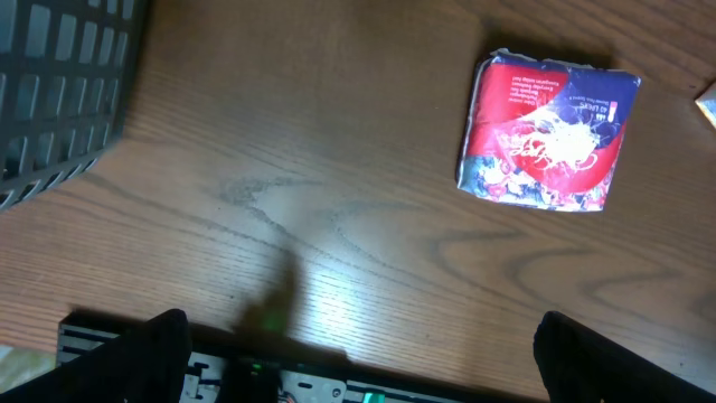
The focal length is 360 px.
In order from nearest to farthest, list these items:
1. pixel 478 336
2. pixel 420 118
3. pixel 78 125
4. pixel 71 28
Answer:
pixel 71 28, pixel 78 125, pixel 420 118, pixel 478 336

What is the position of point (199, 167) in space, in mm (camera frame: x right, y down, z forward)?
(-154, -34, 348)

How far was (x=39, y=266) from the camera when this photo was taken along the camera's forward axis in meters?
0.36

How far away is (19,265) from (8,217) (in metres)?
0.05

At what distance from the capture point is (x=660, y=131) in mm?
374

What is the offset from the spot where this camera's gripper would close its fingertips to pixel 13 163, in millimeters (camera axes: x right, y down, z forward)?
(-192, -55, 105)

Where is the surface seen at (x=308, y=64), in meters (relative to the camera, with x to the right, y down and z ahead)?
(-0.048, -0.127, 0.333)

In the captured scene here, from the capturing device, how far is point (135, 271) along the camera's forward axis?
0.37m

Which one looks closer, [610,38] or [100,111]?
[100,111]

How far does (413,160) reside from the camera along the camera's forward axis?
0.36 meters

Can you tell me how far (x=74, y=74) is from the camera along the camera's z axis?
230 mm

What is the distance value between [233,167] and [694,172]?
1.591ft

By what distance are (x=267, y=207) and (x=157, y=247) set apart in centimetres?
12.0

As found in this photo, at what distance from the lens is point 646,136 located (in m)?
0.37

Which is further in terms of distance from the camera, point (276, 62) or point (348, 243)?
point (348, 243)

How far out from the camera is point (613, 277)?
16.27 inches

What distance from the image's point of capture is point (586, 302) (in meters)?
0.42

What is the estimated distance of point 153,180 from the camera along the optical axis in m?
0.35

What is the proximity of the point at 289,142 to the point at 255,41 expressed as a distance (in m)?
0.09

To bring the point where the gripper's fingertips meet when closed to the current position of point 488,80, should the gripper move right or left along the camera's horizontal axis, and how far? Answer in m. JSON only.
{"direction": "right", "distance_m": 0.109}

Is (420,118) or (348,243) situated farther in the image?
(348,243)

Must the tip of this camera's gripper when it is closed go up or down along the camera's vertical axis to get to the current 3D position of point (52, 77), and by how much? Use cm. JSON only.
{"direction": "up", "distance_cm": 10.7}

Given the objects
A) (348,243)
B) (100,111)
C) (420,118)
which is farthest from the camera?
(348,243)

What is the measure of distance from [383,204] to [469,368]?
23.0 cm

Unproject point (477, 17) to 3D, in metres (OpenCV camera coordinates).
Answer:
(0.108, -0.171, 0.333)

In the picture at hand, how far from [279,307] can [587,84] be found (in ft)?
1.17

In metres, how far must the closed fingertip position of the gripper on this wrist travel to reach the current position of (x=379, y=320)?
0.33
